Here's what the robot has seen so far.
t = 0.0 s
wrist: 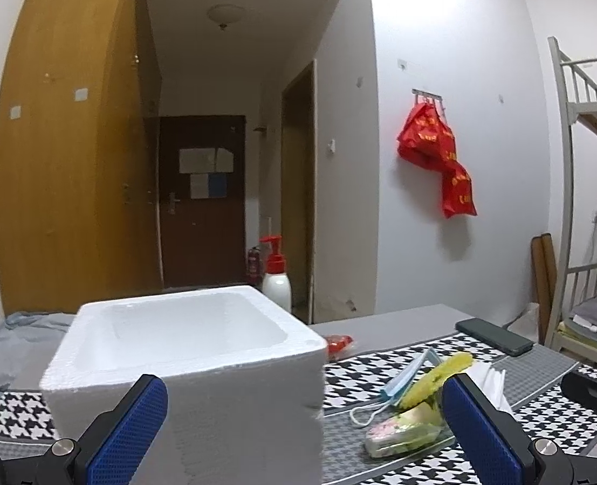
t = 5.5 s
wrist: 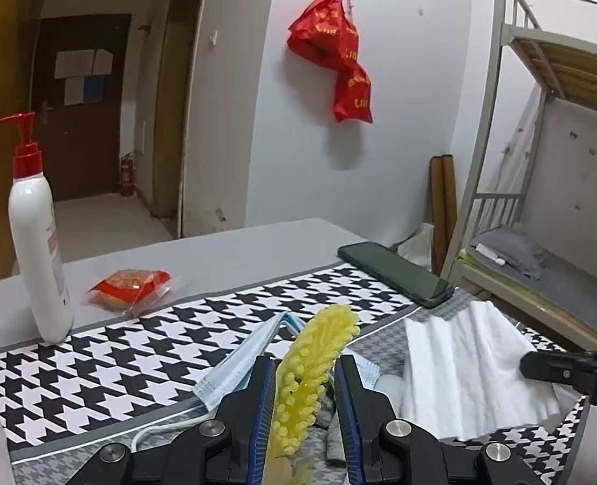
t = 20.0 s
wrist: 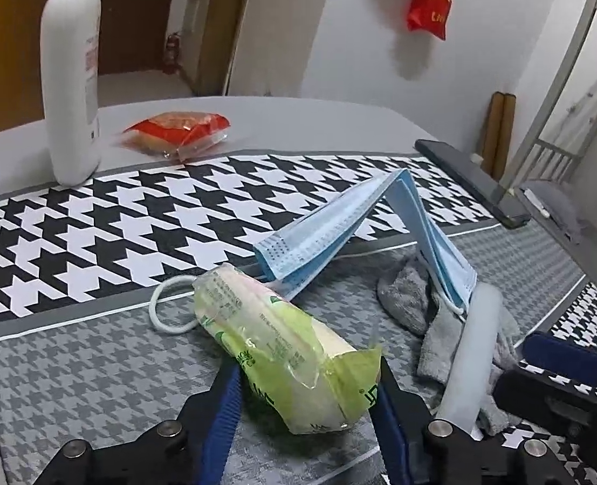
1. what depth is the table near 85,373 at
Around 0.11 m.
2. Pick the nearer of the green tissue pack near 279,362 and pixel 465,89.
The green tissue pack near 279,362.
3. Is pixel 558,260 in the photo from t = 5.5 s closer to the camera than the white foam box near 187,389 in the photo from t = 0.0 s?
No.
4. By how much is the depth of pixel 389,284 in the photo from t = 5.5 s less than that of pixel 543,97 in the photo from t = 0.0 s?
1.50 m.
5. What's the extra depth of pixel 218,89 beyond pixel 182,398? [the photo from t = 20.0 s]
Around 2.36 m.
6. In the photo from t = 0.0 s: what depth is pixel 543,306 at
Around 1.90 m.
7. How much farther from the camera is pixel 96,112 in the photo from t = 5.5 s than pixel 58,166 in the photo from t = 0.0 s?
1.73 m.
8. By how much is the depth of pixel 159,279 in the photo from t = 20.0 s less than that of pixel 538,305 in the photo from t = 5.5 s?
0.89 m.
